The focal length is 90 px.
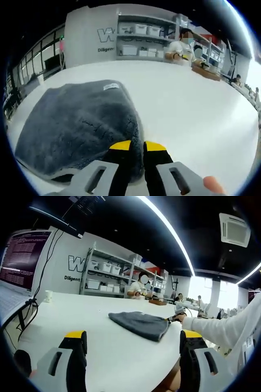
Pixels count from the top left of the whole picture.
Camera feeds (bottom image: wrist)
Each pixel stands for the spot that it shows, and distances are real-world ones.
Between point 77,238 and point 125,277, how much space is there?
7.064 ft

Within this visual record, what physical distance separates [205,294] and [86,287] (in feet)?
22.078

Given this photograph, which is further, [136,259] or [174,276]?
[174,276]

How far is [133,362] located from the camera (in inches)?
7.83

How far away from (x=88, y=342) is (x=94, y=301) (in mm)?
671

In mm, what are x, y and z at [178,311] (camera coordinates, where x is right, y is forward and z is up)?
(314, 511, -114)

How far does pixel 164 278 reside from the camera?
495.6 centimetres

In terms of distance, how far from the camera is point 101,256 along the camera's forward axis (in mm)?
2458

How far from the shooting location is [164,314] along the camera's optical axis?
883 millimetres

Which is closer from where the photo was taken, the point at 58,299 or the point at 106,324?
the point at 106,324

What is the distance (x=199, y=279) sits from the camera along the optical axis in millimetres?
4784

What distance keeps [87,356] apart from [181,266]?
565.3cm

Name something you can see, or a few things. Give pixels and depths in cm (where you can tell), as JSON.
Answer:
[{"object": "white table", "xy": [81, 314], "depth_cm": 44.8}, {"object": "person", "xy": [138, 287], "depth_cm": 194.3}, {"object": "folded dark grey towel", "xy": [138, 323], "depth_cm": 48.6}, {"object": "white sleeve", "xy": [220, 328]}, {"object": "laptop", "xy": [20, 257]}, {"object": "paper cup", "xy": [48, 295]}]

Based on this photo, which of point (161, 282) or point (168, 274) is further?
point (168, 274)

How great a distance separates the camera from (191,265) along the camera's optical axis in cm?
335.0

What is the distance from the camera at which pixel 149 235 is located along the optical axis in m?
2.366

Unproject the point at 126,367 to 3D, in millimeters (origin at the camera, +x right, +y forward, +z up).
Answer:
(-16, 174, -204)

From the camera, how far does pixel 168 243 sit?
2.607 m
